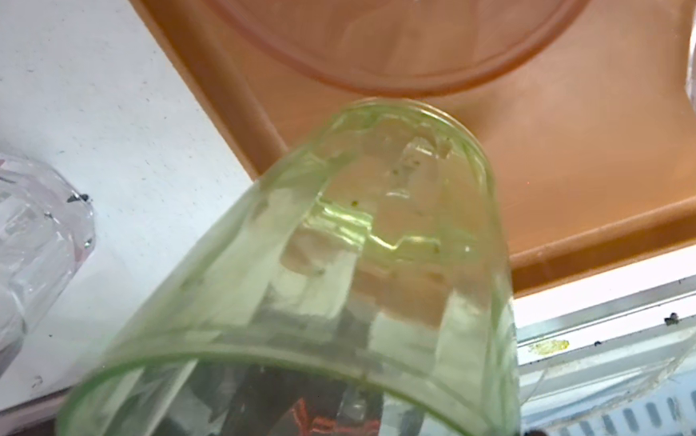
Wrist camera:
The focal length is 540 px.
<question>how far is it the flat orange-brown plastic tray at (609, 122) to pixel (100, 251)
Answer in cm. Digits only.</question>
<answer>20.1</answer>
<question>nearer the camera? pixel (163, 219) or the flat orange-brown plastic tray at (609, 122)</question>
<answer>flat orange-brown plastic tray at (609, 122)</answer>
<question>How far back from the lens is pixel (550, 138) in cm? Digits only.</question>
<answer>17.0</answer>
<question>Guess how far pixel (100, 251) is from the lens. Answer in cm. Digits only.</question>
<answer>25.0</answer>
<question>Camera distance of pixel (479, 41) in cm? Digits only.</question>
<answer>15.9</answer>
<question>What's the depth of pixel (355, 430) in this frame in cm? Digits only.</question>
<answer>13.5</answer>
